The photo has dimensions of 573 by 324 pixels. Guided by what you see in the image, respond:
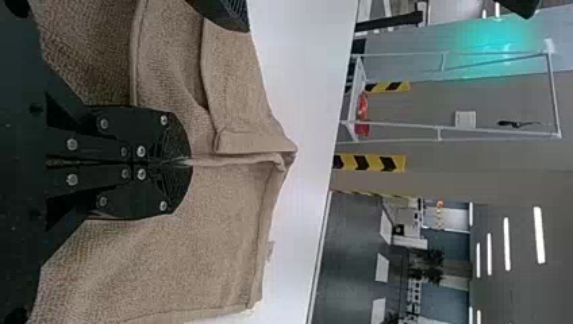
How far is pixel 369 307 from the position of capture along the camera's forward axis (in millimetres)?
5449

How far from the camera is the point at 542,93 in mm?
1823

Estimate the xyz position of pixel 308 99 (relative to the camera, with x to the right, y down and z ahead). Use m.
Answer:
(0.028, -0.095, 0.452)

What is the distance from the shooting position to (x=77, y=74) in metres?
0.16

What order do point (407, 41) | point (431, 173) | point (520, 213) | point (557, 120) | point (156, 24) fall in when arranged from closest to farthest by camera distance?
point (156, 24) < point (557, 120) < point (431, 173) < point (407, 41) < point (520, 213)

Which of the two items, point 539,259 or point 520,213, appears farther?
point 520,213

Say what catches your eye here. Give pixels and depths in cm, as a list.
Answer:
- towel [223, 216]: 26.2 cm

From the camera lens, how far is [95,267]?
0.554 ft

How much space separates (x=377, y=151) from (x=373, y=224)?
12.568 feet

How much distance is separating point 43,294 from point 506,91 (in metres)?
2.41

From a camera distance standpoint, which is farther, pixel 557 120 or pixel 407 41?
pixel 407 41

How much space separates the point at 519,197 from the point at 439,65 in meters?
1.12

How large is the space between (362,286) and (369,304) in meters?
0.82

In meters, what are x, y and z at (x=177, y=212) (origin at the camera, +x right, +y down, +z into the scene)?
(-0.086, 0.039, 0.222)

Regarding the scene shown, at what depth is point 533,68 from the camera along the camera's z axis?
1.91 meters

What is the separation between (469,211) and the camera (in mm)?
12586

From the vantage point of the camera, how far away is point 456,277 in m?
12.53

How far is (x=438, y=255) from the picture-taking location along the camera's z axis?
12973mm
